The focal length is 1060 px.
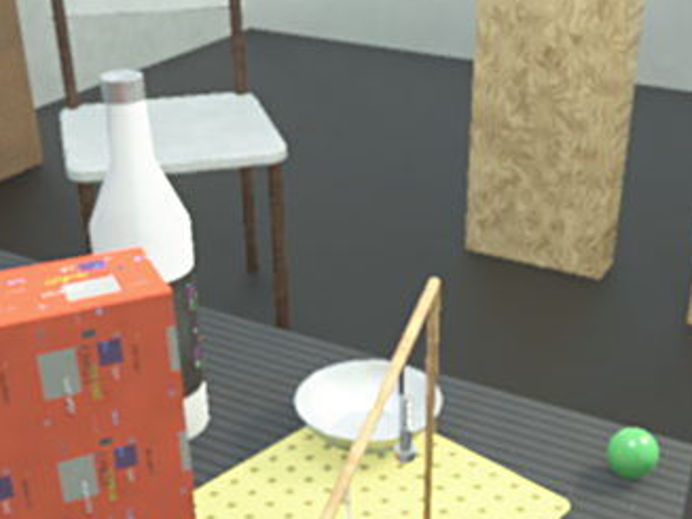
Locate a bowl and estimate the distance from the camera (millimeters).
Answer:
[350,401], 925 millimeters

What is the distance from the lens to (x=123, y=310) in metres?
0.499

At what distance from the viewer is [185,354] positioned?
0.864m

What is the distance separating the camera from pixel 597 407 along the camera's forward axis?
84.38 inches

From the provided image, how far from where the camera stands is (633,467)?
81.4 centimetres

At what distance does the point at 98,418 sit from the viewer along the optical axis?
1.693 feet
